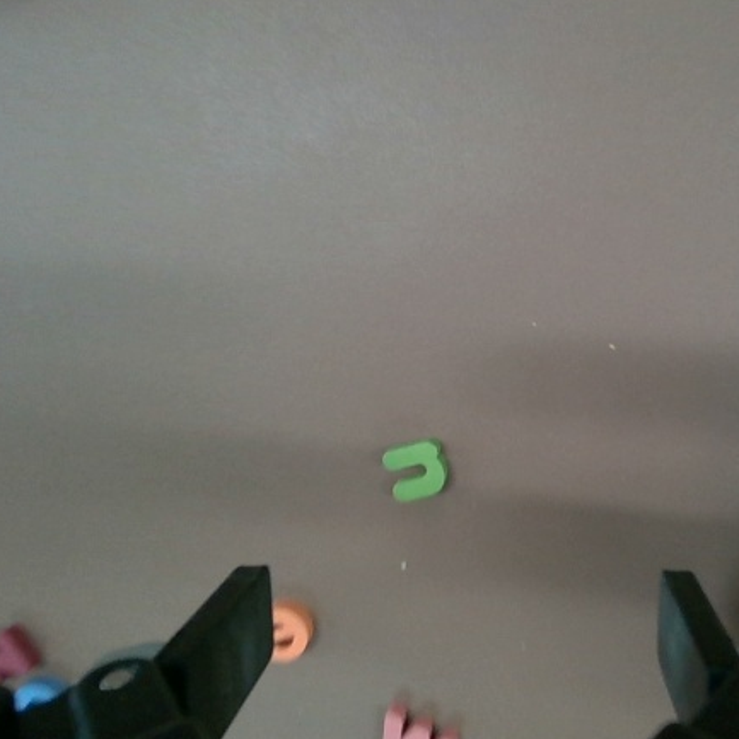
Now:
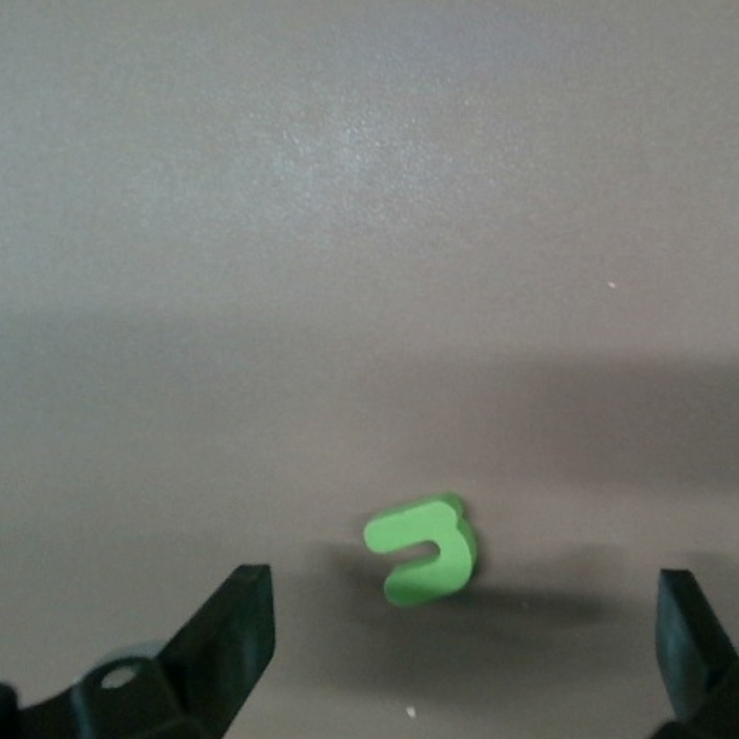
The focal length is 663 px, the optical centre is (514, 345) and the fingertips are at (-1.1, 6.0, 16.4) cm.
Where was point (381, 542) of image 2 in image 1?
[391, 464]
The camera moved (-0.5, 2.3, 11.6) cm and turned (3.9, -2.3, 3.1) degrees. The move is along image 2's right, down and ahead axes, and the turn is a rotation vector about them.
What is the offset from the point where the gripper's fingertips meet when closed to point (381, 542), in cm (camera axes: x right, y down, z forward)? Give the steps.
Match in image 1: (391, 464)
Lens distortion: small
Corrected for the turn = (391, 464) rotated by (-3.9, 2.3, -3.1) degrees = (425, 516)
Parallax in x = 425 − 381 = 44 px
Pixels from centre = 425 − 514 = -89 px
Depth = (focal length × move right − pixels from centre × move ahead) ÷ parallax = (663 × (-0.5) − (-89) × 11.6) ÷ 44 = (-331.5 − (-1032.4)) ÷ 44 = 700.9 ÷ 44 = 15.9 cm
Right of the camera = (x − centre x) × depth ÷ focal length = (381 − 514) × 15.9 ÷ 663 = -3.2 cm
Down from the camera = (y − centre y) × depth ÷ focal length = (542 − 345) × 15.9 ÷ 663 = 4.7 cm
From the fingertips = (right, down, depth) − fingertips = (-3.2, 4.7, 15.9) − (-1.1, 6.0, 16.4) = (-2.1, -1.3, -0.5) cm
Is that point where the fingertips would close? maybe
